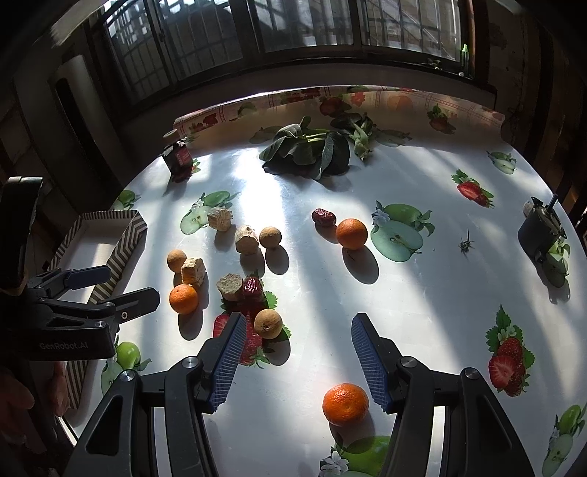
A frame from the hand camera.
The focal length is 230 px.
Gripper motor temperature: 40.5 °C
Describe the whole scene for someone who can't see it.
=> A pale, shiny table with a fruit-and-leaf print stands in a dim room, lit from windows behind it. Small fruits, round tan items and pale chunky pieces are scattered over it, with a leafy green bunch near the far edge. Black robot gripper parts reach in from the bottom, and another black device is at the left.
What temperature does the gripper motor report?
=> 40.5 °C
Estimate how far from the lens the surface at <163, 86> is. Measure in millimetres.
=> 826
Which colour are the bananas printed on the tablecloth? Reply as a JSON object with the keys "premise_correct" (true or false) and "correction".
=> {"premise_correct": false, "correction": "The fruits printed on the tablecloth are red strawberries, not bananas."}
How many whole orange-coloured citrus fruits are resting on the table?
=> Three
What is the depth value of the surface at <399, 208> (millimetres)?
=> 248
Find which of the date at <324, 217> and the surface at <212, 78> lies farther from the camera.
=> surface at <212, 78>
